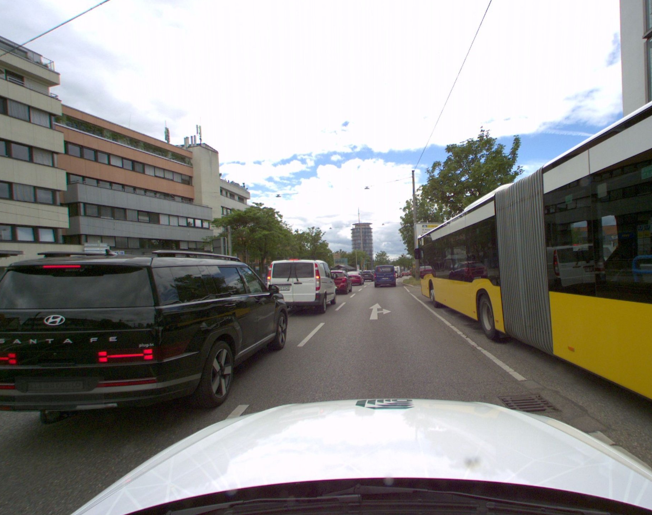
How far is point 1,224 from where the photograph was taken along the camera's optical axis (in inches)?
1414

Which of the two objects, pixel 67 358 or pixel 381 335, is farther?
pixel 381 335

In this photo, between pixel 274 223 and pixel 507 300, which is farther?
pixel 274 223

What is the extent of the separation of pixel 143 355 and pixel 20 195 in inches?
1729

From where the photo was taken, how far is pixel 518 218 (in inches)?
197

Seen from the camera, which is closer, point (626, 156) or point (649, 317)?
point (649, 317)

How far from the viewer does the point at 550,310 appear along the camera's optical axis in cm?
417

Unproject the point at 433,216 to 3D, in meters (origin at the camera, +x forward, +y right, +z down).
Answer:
(33.82, 11.12, -4.10)

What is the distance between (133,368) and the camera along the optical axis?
3148mm

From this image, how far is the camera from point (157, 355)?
330cm

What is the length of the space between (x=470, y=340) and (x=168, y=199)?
191 feet

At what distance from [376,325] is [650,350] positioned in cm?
704

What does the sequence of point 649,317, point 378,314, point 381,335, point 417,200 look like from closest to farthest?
point 649,317, point 381,335, point 378,314, point 417,200

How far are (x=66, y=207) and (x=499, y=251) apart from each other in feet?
178

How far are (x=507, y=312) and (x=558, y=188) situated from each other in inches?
103

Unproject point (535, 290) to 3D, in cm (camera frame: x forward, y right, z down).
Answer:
(458, 305, 46)

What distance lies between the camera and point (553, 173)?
156 inches

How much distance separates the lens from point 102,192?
48.8 meters

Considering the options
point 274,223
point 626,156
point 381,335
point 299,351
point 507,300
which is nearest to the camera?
point 626,156

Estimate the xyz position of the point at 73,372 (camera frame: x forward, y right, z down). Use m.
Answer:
(3.09, -1.96, 0.91)

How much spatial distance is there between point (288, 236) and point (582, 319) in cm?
5502

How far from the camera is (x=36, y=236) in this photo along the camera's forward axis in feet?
139

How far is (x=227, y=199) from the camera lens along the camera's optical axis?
7476 cm
